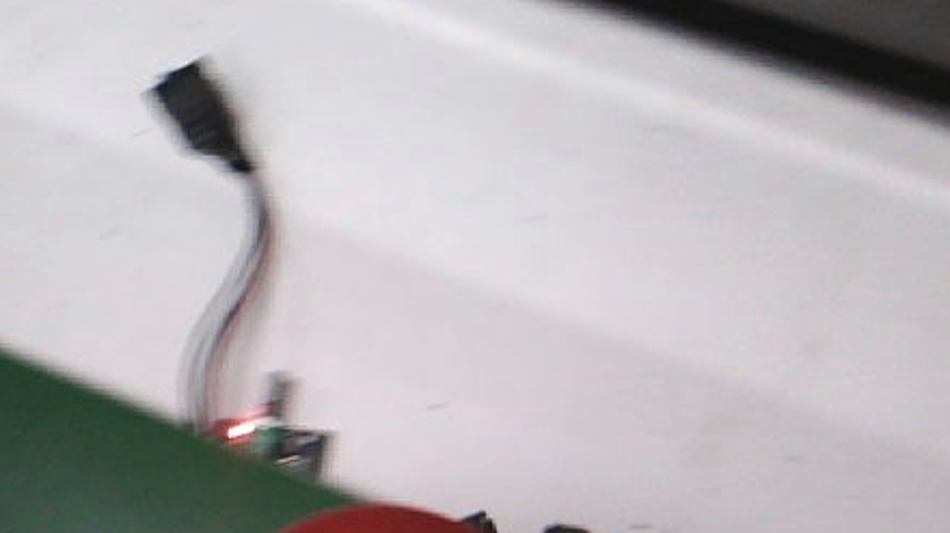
How far off is the small black connector at pixel x=186, y=91 from whoever took this picture?
13.6 inches
Longest visible extent of the small black connector at pixel x=186, y=91?
1.5 inches
narrower than 1.6 inches, the small black connector at pixel x=186, y=91?
yes
